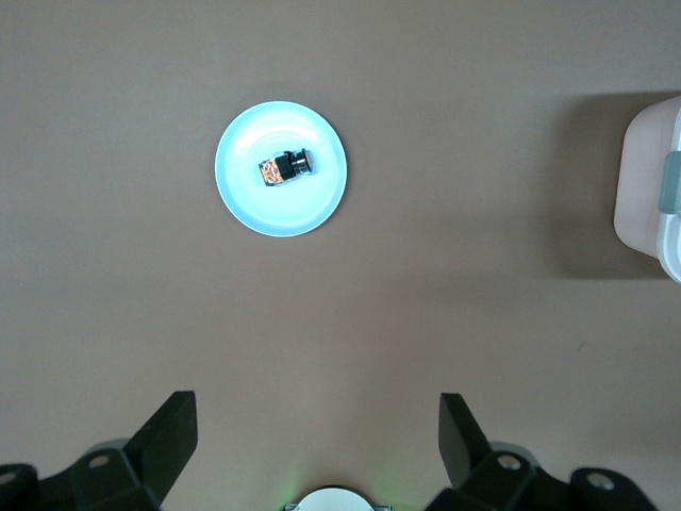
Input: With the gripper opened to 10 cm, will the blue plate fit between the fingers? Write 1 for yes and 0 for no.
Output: 0
